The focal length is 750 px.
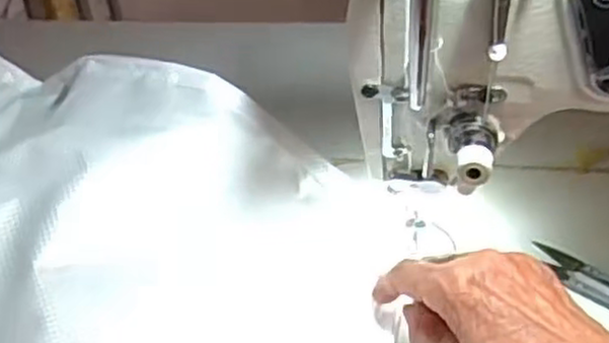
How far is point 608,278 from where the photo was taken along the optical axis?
45.7 centimetres

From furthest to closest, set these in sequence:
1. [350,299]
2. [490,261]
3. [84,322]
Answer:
[350,299], [490,261], [84,322]

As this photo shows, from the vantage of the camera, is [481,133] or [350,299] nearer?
[481,133]

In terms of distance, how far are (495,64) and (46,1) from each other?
6.723 ft

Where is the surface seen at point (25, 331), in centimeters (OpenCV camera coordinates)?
(-12.6, 7.2, 33.6)

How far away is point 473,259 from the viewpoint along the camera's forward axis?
1.232 feet

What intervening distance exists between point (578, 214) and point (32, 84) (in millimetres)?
369

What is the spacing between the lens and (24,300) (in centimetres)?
34.4

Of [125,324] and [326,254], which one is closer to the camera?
[125,324]

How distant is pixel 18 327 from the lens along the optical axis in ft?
1.109

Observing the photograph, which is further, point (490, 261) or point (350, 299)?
point (350, 299)

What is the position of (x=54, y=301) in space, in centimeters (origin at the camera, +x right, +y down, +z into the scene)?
(-11.5, 6.0, 34.1)

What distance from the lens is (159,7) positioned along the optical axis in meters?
2.659

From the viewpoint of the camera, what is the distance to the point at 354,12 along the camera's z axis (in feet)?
1.190

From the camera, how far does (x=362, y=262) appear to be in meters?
0.449

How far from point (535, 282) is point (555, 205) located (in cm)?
15.3

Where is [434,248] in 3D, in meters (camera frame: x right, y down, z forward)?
(0.083, 0.049, 0.487)

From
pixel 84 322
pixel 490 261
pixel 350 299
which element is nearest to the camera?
pixel 84 322

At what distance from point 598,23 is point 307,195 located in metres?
0.194

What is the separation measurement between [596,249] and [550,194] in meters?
0.057

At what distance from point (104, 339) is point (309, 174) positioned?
175mm

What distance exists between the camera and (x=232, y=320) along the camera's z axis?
0.387 metres

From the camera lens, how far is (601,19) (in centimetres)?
33.3
